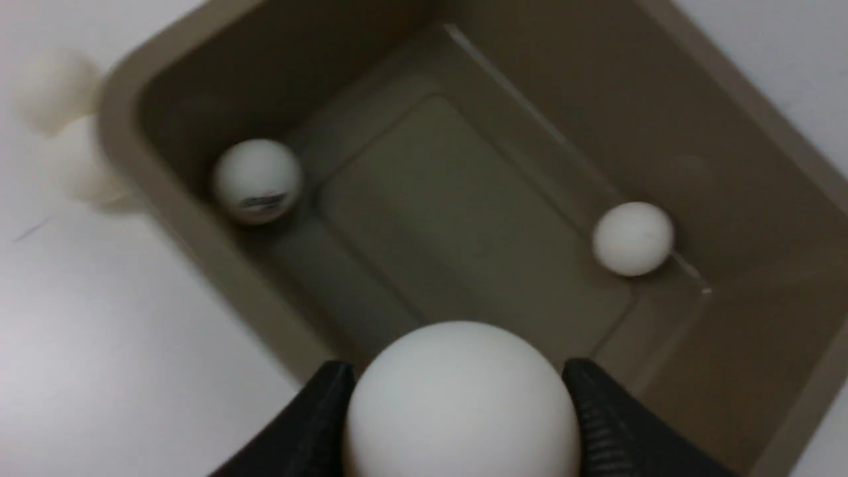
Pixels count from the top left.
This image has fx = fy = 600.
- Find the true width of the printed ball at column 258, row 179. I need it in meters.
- 0.041 m.
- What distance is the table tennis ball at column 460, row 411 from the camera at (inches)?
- 3.7 in.
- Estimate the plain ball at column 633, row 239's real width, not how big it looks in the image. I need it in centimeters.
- 4.3 cm.
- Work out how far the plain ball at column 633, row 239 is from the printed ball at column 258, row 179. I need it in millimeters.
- 189 mm.
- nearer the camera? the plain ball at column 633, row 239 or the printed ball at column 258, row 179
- The printed ball.
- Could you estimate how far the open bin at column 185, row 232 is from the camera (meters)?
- 0.205 m.
